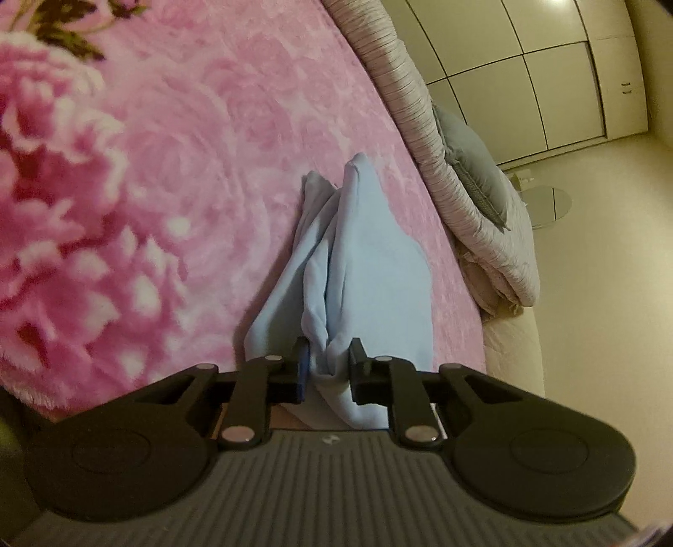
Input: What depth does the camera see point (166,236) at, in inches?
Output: ~5.5in
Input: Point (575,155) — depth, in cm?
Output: ~180.1cm
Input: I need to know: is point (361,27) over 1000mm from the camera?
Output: Nope
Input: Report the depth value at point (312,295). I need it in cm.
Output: ~17.4cm
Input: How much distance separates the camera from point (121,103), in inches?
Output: ~4.7in
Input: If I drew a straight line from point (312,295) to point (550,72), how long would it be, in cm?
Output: ~254.5cm
